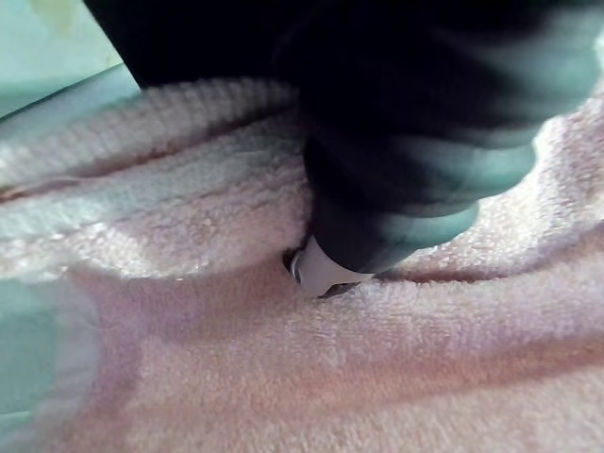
point (112, 434) depth (from camera):
130 millimetres
farther item, point (45, 299) vs point (10, 166):
point (45, 299)
point (283, 339) depth estimate:
118 millimetres
depth of point (180, 347):
127 millimetres
